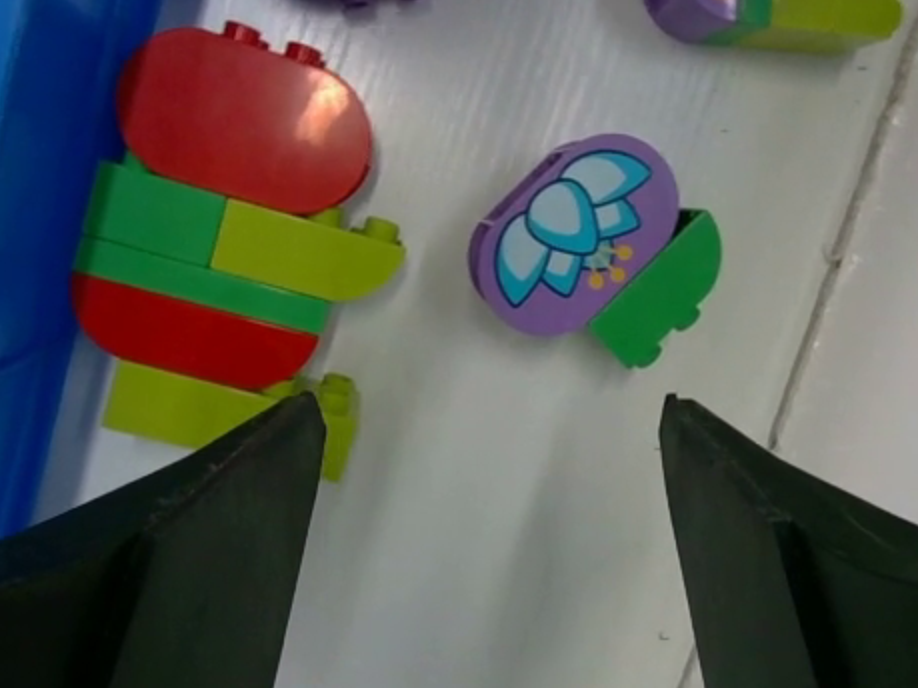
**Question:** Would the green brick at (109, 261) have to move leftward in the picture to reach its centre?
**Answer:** no

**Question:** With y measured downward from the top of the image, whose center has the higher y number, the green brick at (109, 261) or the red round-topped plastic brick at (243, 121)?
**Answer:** the green brick

